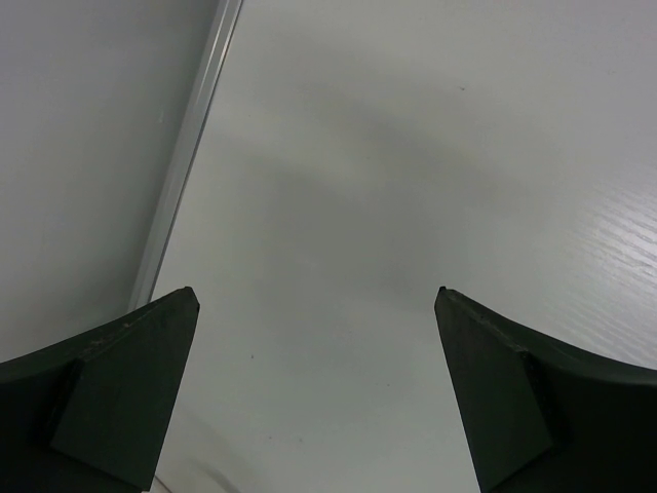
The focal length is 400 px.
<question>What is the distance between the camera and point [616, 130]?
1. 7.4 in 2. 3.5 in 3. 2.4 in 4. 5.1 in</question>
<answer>1. 7.4 in</answer>
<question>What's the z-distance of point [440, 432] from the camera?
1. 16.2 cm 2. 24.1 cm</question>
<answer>2. 24.1 cm</answer>
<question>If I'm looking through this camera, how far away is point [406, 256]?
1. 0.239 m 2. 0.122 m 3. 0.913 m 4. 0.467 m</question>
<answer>1. 0.239 m</answer>
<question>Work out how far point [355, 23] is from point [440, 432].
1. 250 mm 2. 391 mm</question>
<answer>1. 250 mm</answer>
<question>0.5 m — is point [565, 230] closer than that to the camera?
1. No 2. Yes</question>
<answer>2. Yes</answer>
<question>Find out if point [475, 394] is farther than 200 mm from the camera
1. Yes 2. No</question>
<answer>2. No</answer>
